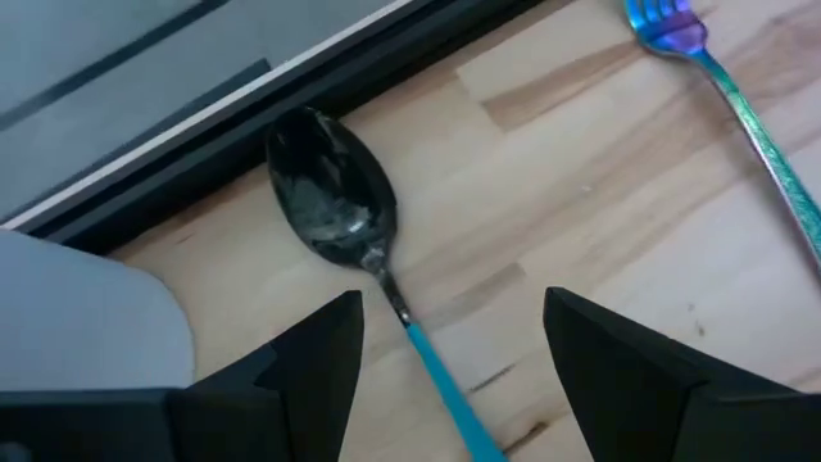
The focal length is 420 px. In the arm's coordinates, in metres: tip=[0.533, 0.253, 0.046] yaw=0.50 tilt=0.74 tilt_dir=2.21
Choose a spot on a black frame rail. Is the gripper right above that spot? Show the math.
Black frame rail: pixel (193, 167)
Spot straight below the gripper: (458, 332)
Offset right in the picture: about -0.110 m
Offset up in the picture: about 0.070 m
Picture right, in the arm's axes = (cos(yaw), sin(yaw)) = (cos(0.50), sin(0.50)) = (0.878, 0.479)
Picture up, in the arm's axes = (-sin(yaw), cos(yaw)) = (-0.479, 0.878)
Move = offset right * picture right + offset up * picture up = -0.110 * (0.878, 0.479) + 0.070 * (-0.479, 0.878) = (-0.130, 0.009) m
Goal = tip + move = (0.533, 0.253) + (-0.130, 0.009) = (0.403, 0.262) m
Length of the move = sqrt((-0.130)^2 + 0.009^2) = 0.130 m
Lined up (within 0.02 m)? 0.130 >= 0.02, so no
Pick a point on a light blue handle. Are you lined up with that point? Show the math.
Light blue handle: pixel (443, 385)
Spot straight below the gripper: (458, 332)
Offset right in the picture: about -0.005 m
Offset up in the picture: about -0.018 m
Picture right, in the arm's axes = (cos(yaw), sin(yaw)) = (cos(0.50), sin(0.50)) = (0.878, 0.479)
Picture up, in the arm's axes = (-sin(yaw), cos(yaw)) = (-0.479, 0.878)
Move = offset right * picture right + offset up * picture up = -0.005 * (0.878, 0.479) + (-0.018) * (-0.479, 0.878) = (0.004, -0.018) m
Goal = tip + move = (0.533, 0.253) + (0.004, -0.018) = (0.537, 0.235) m
Length of the move = sqrt(0.004^2 + (-0.018)^2) = 0.018 m
Lined up (within 0.02 m)? 0.018 < 0.02, so yes
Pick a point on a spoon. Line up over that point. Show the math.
Spoon: pixel (336, 203)
Spot straight below the gripper: (458, 332)
Offset right in the picture: about -0.043 m
Offset up in the picture: about 0.046 m
Picture right, in the arm's axes = (cos(yaw), sin(yaw)) = (cos(0.50), sin(0.50)) = (0.878, 0.479)
Picture up, in the arm's axes = (-sin(yaw), cos(yaw)) = (-0.479, 0.878)
Move = offset right * picture right + offset up * picture up = -0.043 * (0.878, 0.479) + 0.046 * (-0.479, 0.878) = (-0.060, 0.020) m
Goal = tip + move = (0.533, 0.253) + (-0.060, 0.020) = (0.473, 0.273) m
Length of the move = sqrt((-0.060)^2 + 0.020^2) = 0.063 m
Lined up already (within 0.02 m)? 0.063 >= 0.02, so no
